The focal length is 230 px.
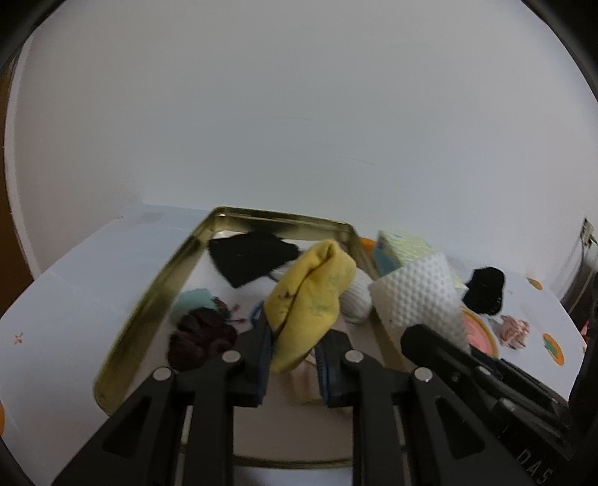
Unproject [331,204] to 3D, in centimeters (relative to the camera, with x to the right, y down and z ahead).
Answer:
(6.6, -8.6, 37.9)

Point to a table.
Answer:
(75, 299)

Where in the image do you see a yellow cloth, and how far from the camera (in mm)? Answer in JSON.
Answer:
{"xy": [312, 299], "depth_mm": 87}

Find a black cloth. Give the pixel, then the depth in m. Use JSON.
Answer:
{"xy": [254, 258], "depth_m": 0.249}

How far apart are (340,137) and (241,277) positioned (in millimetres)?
256

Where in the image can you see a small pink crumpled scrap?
(516, 329)

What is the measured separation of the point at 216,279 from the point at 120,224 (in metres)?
0.243

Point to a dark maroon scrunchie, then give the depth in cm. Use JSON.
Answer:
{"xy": [202, 337], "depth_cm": 14.2}

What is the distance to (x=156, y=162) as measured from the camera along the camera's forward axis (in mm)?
352

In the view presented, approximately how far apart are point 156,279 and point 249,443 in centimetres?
13.9

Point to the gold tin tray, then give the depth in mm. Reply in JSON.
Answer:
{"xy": [157, 284], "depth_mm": 160}

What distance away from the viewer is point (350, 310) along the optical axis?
0.197 meters

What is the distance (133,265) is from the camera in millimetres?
236

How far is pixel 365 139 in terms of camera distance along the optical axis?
314mm

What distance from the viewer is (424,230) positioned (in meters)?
0.385

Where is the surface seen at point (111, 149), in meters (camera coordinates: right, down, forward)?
(-0.379, -0.221, 0.330)

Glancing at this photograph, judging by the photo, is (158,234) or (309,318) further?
(158,234)

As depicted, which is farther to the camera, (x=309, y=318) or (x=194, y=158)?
(x=194, y=158)

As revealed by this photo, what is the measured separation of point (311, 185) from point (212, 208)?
0.182 metres

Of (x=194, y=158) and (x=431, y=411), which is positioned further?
(x=194, y=158)

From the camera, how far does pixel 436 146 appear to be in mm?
299

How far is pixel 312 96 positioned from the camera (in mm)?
284

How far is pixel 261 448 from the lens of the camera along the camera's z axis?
0.343 feet
